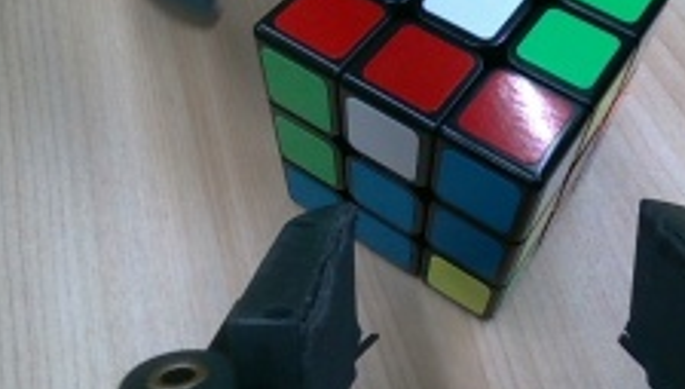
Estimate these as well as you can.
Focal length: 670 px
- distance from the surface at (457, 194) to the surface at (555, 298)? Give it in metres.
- About 0.066 m.
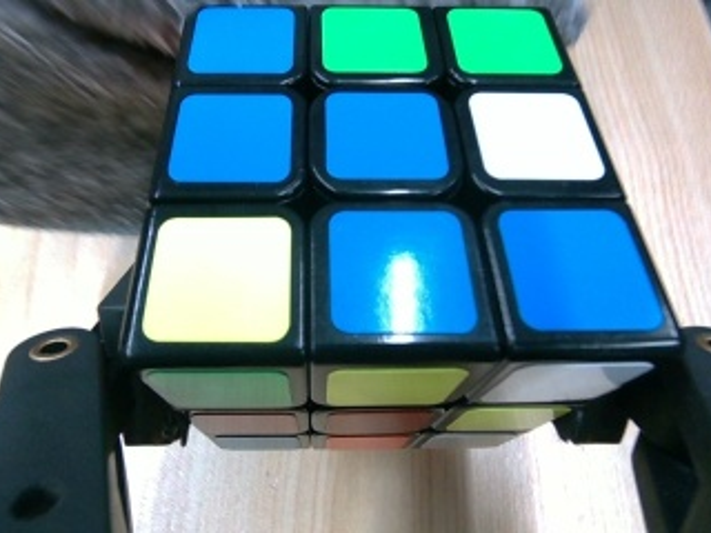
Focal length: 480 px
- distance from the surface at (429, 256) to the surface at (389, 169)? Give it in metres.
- About 0.014 m.
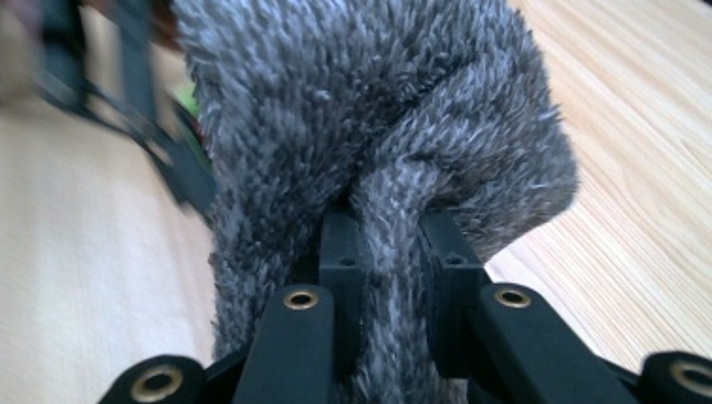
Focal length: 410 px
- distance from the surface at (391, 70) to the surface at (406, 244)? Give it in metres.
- About 0.035 m.
